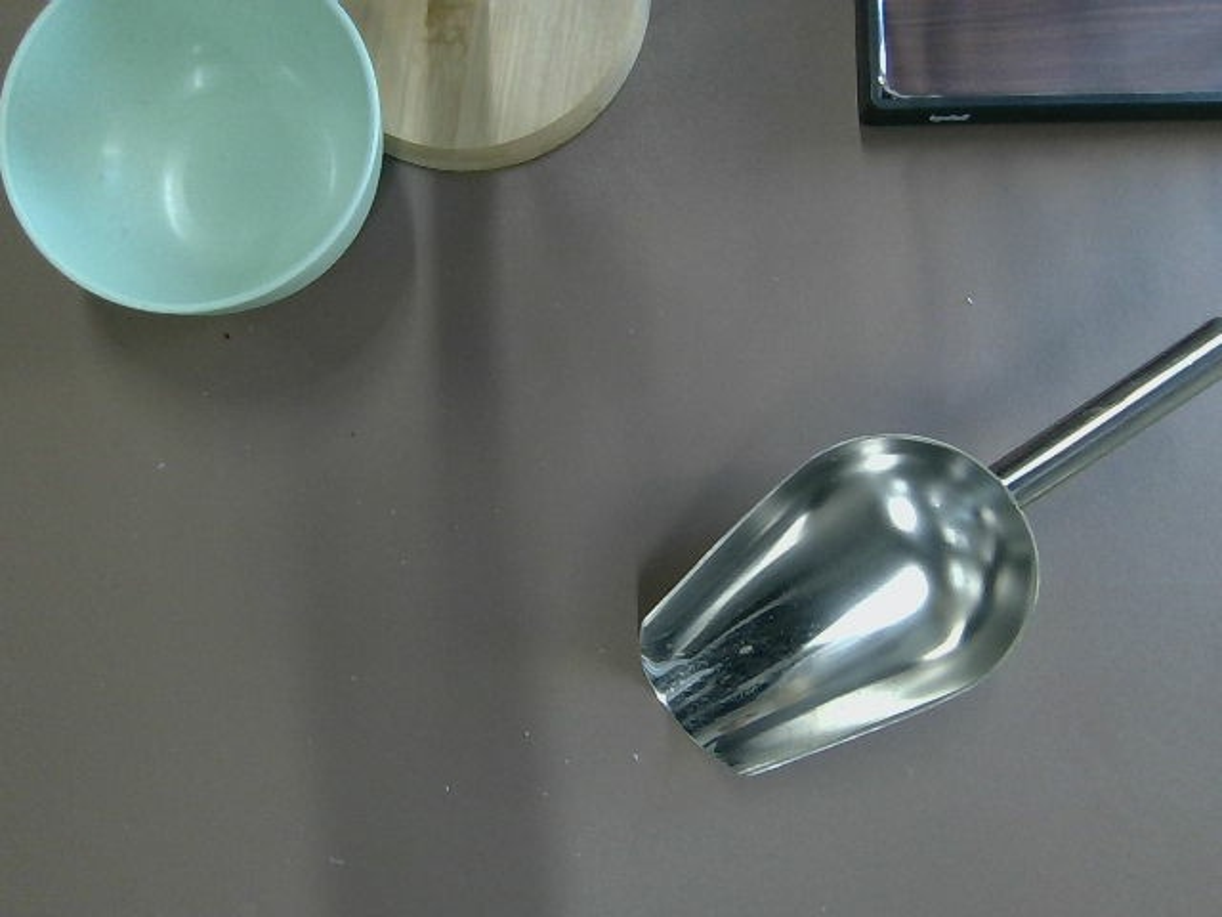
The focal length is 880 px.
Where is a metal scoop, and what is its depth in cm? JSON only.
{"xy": [850, 602], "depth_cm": 32.2}
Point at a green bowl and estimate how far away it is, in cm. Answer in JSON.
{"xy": [186, 149], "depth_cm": 35.1}
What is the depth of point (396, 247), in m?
0.360
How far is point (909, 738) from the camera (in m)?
0.345
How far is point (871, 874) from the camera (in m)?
0.341
